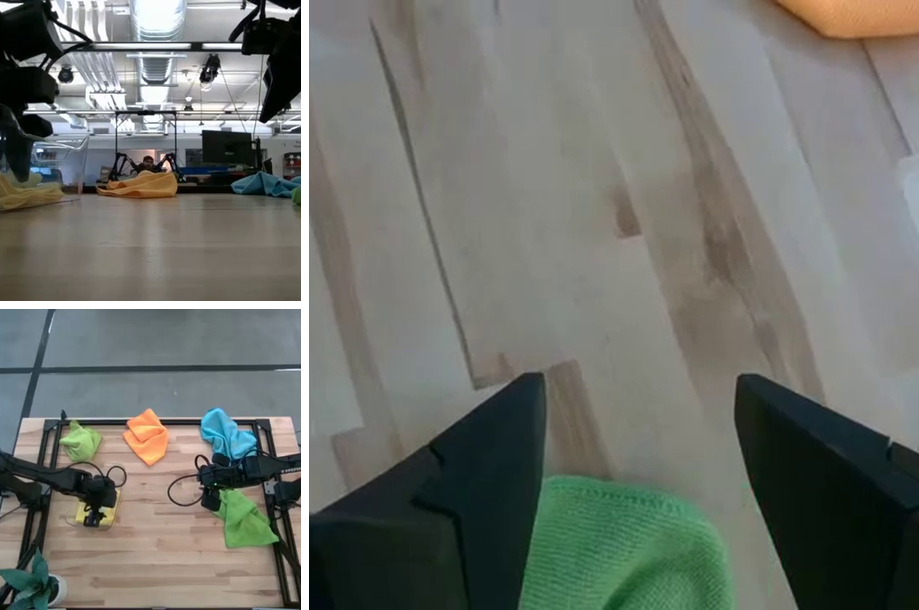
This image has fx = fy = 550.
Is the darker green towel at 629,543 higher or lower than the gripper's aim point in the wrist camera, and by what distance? 9.9 cm down
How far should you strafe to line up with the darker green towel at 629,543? 0.1 cm to the left
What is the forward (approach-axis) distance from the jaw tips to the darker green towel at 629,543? roughly 6.4 cm
